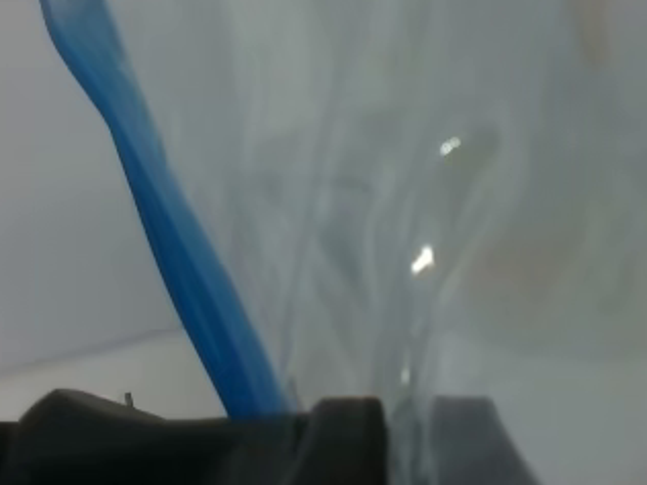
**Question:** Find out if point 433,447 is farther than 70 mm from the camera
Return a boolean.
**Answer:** true

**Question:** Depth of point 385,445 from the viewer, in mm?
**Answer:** ~106 mm

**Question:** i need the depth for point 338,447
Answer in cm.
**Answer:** ~10.4 cm

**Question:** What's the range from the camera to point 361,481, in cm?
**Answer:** ~9.9 cm

